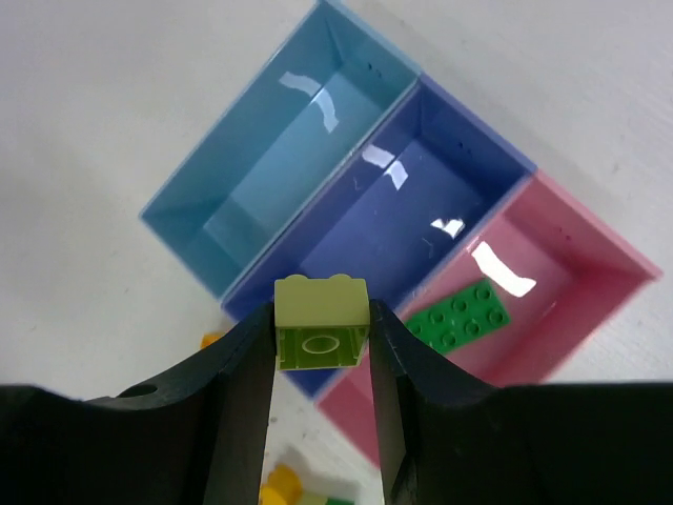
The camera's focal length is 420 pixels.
Input: Camera-to-point <285, 128> range?
Output: 30.0 centimeters.
Input: How much farther from the viewer is point <320, 122> than point <207, 433>?
Output: 23.0 centimeters.
Input: Compare point <53, 227> with point <300, 456>: which one is closer to the camera?
Output: Point <300, 456>.
